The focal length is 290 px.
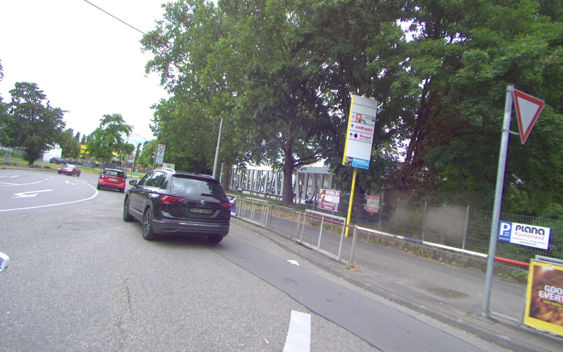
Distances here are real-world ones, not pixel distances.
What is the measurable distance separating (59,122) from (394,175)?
177ft

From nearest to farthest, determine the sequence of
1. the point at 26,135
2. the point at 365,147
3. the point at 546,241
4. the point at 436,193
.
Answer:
the point at 546,241, the point at 365,147, the point at 436,193, the point at 26,135

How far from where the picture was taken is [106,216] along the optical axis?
888 centimetres

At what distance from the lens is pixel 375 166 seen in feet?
39.1

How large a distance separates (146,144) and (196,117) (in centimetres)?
1585

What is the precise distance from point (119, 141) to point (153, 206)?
6612cm

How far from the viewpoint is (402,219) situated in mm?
9846

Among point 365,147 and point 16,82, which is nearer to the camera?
point 365,147

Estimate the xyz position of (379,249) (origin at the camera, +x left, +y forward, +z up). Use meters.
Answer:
(-3.11, 9.17, -2.25)

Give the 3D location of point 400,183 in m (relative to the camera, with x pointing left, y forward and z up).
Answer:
(-5.00, 12.25, -0.30)

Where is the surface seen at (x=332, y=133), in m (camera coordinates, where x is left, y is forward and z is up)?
(-2.43, 13.87, 1.92)

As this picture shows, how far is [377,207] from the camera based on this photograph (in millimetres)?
10668

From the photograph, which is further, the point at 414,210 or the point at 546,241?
the point at 414,210

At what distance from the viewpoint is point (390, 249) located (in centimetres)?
946

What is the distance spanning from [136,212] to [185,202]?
85.0 inches

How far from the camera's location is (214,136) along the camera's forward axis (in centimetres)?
2969

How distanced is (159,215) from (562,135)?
11.2 metres

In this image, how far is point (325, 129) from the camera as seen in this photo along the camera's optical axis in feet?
46.9

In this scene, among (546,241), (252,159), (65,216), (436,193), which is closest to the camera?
(546,241)

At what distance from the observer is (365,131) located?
10.7 meters

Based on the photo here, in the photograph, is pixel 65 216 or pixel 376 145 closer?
pixel 65 216

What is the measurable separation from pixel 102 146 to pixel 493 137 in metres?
66.7

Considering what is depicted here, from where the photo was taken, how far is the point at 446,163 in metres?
10.2
